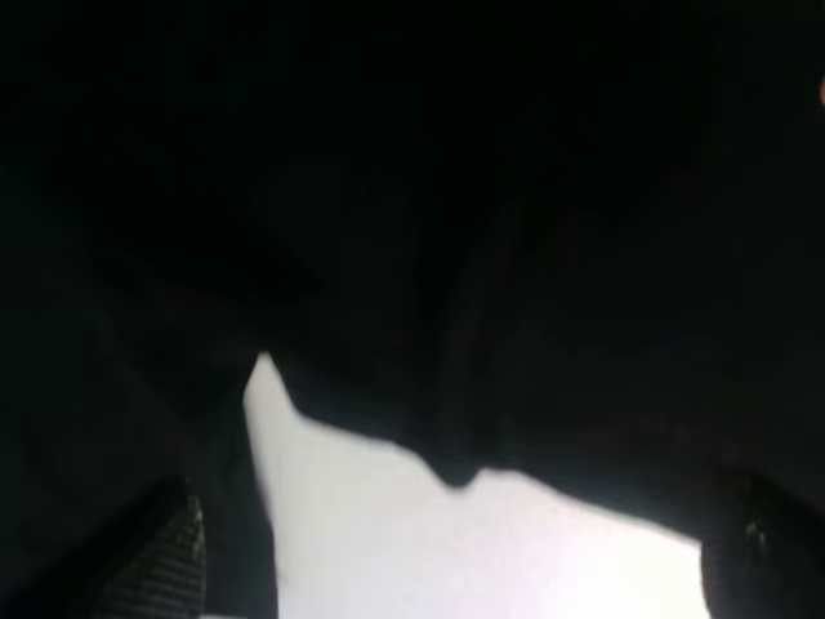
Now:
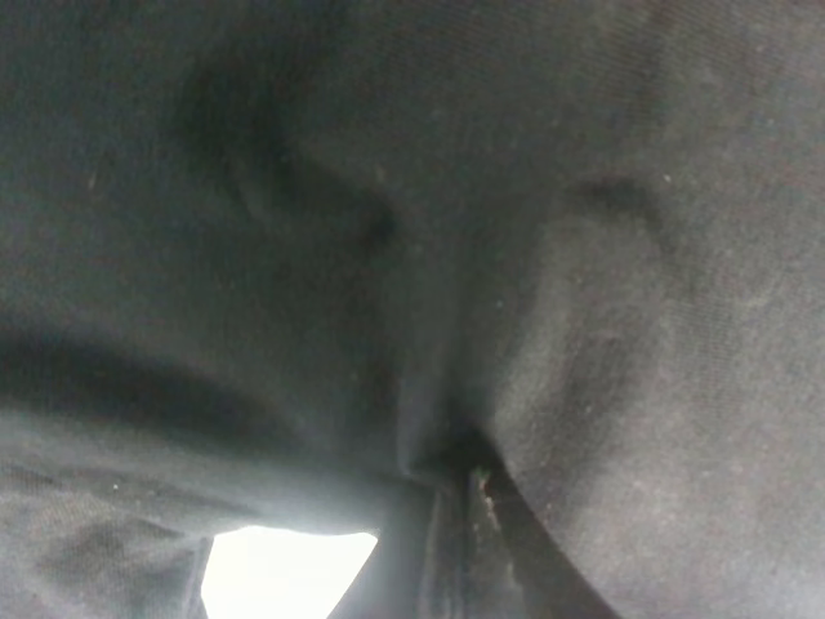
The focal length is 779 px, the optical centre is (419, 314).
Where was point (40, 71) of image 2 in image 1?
out of view
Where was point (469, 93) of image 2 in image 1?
out of view
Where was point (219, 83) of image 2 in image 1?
out of view
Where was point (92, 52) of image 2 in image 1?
out of view
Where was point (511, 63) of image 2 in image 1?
out of view
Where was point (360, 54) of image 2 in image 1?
out of view
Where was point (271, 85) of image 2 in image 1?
out of view
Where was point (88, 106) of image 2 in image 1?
out of view
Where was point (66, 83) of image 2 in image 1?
out of view
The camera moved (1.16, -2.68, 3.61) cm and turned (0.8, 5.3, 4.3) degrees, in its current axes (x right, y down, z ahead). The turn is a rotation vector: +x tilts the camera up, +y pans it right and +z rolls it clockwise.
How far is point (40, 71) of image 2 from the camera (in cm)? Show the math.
Same point in image 1: out of view, so can't triangulate
Estimated depth ≈ 10.0 cm
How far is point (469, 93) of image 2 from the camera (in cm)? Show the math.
Same point in image 1: out of view, so can't triangulate
Estimated depth ≈ 10.1 cm
